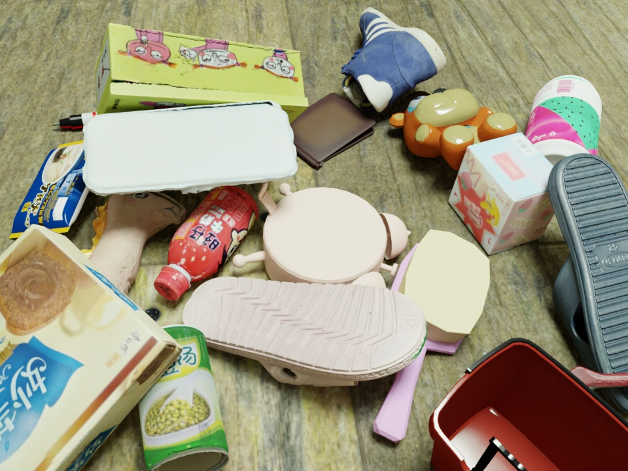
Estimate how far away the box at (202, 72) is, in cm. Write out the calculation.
Edge pixels: (96, 68), (302, 76)
Real span ≈ 23.8 cm
Span in the image = √((302 − 96)² + (76 − 68)²) = 206 px
Focal length ≈ 600 px
Distance from the camera = focal length × real span / span in the image = 600 × 23.8 / 206 = 69.3 cm
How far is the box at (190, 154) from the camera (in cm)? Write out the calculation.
Edge pixels: (85, 159), (294, 143)
Real span ≈ 22.3 cm
Span in the image = √((294 − 85)² + (159 − 143)²) = 210 px
Distance from the camera = focal length × real span / span in the image = 600 × 22.3 / 210 = 63.7 cm
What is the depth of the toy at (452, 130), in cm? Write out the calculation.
Edge pixels: (389, 118), (517, 131)
Real span ≈ 16.2 cm
Span in the image = √((517 − 389)² + (131 − 118)²) = 129 px
Distance from the camera = focal length × real span / span in the image = 600 × 16.2 / 129 = 75.3 cm
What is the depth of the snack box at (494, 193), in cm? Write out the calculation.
Edge pixels: (502, 136), (502, 251)
Real span ≈ 13.2 cm
Span in the image = 251 − 136 = 115 px
Distance from the camera = focal length × real span / span in the image = 600 × 13.2 / 115 = 68.9 cm
